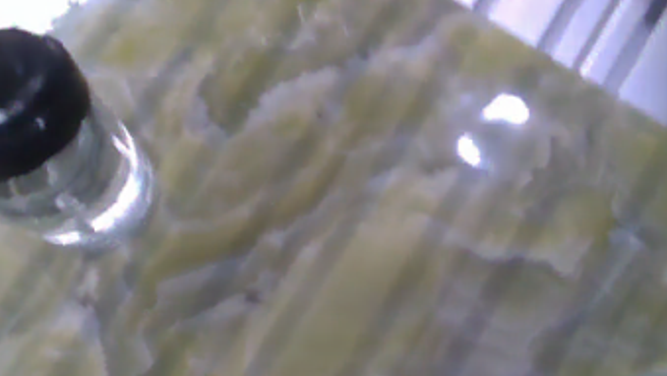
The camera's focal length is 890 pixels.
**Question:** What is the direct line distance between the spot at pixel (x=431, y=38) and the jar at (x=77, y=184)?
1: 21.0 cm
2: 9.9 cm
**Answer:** 1

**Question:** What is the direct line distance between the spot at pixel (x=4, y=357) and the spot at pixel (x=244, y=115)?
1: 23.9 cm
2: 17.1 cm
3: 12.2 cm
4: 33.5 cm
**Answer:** 2

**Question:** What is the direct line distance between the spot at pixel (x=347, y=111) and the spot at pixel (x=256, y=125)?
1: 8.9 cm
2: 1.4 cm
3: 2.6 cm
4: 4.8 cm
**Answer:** 4

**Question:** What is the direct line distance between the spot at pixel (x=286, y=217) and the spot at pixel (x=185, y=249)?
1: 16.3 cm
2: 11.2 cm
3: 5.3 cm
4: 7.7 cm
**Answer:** 3

